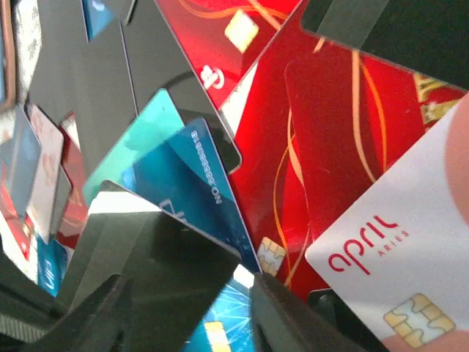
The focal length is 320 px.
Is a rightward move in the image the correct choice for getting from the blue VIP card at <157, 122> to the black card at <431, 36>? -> Yes.
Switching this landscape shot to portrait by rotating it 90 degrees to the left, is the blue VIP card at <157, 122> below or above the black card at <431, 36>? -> Below.
